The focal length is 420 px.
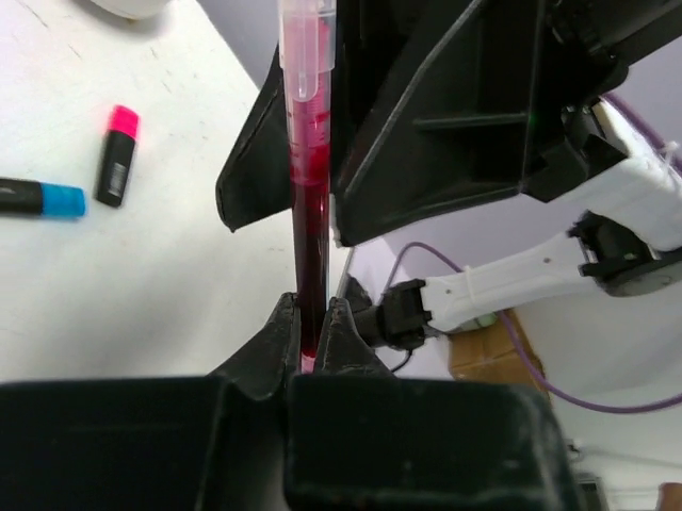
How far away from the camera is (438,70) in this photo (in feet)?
0.346

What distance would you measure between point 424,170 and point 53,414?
0.326 feet

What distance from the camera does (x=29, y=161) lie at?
12.99 inches

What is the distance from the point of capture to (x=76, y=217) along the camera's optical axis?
34.7 cm

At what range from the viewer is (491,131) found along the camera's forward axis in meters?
0.131

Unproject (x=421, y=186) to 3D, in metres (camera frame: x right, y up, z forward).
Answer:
(0.024, 0.020, 0.113)

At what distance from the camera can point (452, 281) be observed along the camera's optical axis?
0.542m

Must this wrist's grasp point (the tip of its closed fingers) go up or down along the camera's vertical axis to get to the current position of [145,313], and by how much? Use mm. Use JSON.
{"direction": "down", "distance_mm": 32}

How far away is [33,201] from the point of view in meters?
0.309

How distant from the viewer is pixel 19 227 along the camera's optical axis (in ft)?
1.012

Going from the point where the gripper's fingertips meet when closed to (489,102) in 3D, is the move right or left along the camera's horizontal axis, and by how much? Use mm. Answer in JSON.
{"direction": "right", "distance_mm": 53}

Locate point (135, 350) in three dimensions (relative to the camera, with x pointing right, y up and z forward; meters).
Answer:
(-0.168, -0.078, 0.354)

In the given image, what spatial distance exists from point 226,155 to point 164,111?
0.094 m

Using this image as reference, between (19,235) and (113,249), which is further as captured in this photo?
(113,249)

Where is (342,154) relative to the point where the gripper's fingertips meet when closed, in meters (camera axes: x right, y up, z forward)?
(0.009, 0.055, 0.004)

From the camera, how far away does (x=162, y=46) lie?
50.6 centimetres

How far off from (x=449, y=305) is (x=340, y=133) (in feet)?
1.380

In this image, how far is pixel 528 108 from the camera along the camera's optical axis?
0.124 metres

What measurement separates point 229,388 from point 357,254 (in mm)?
724

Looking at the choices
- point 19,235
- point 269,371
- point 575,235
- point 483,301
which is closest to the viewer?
point 269,371

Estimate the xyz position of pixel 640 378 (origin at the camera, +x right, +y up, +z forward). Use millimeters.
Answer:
(802, -310, 1077)

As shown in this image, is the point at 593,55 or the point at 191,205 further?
the point at 191,205

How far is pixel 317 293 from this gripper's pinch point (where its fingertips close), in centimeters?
2.5

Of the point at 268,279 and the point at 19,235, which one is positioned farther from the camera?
the point at 268,279

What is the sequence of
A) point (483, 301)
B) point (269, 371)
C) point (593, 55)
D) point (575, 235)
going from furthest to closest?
point (483, 301) → point (575, 235) → point (593, 55) → point (269, 371)

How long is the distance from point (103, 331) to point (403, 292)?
14.49 inches

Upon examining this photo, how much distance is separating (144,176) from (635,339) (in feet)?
3.601
